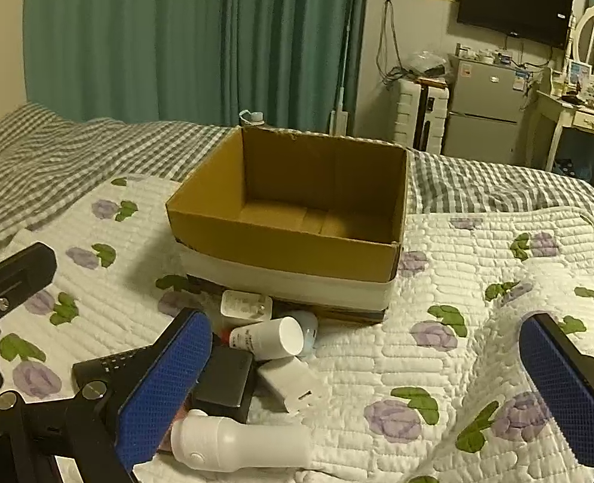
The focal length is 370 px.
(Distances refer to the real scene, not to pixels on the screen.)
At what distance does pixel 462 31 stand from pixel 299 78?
106.9cm

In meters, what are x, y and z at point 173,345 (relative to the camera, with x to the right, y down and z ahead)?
(-0.034, 0.028, 0.093)

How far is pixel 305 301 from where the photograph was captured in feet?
1.157

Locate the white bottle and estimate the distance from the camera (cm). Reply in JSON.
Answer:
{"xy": [242, 447], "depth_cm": 22.9}

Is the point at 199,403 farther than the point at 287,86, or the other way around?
the point at 287,86

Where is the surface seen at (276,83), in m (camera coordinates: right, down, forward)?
(-0.159, -1.023, 2.265)

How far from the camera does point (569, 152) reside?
180.0 centimetres

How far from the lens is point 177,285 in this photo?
0.403 meters

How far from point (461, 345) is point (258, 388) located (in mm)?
201

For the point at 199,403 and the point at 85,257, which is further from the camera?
the point at 85,257

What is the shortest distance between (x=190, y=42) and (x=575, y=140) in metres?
2.396

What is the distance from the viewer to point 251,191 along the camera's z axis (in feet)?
1.685

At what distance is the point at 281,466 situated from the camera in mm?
226

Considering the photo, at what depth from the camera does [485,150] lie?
5.848 feet

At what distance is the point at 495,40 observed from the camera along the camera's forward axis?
172.5cm

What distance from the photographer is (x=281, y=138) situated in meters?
0.454

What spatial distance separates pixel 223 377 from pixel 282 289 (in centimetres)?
10.1

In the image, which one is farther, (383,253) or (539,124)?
(539,124)
